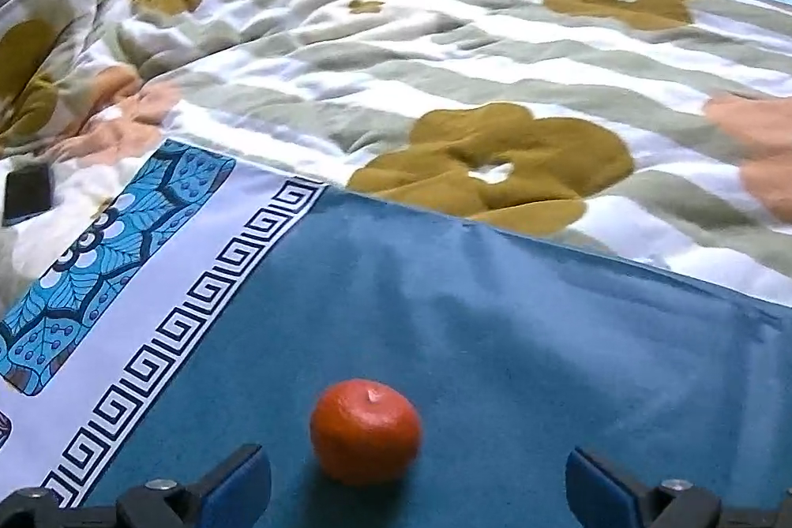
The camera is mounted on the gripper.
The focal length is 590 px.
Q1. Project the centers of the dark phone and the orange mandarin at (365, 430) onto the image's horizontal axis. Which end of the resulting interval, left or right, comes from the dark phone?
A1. left

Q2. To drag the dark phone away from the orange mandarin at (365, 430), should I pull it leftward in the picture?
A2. yes

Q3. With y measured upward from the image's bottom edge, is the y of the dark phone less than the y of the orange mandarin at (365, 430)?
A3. no

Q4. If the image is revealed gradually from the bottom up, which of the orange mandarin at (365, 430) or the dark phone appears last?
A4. the dark phone

